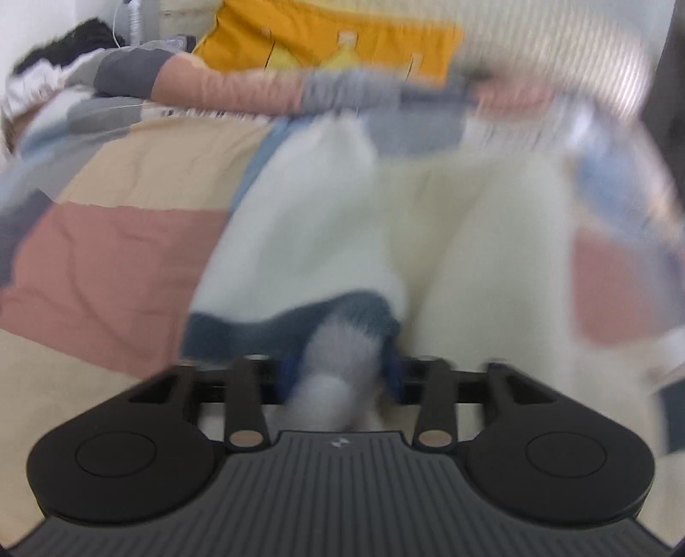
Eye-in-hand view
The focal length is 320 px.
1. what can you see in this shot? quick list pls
A bed with a patchwork cover, a yellow-orange pillow, some dark and white fabric at the back left, and the black gripper in front.
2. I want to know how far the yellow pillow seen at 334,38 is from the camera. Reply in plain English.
608 millimeters or so.
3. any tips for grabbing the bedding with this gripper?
Pinch a raised fold of the fabric and lift slowly so it doesn't snag or slip.
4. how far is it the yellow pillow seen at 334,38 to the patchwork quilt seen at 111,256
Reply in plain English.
Somewhere around 662 millimeters.
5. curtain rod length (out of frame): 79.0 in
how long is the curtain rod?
79.0 in
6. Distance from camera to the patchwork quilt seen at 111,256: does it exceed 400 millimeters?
no
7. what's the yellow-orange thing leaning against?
the pale padded headboard
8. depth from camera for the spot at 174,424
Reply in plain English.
Maybe 61 millimeters.
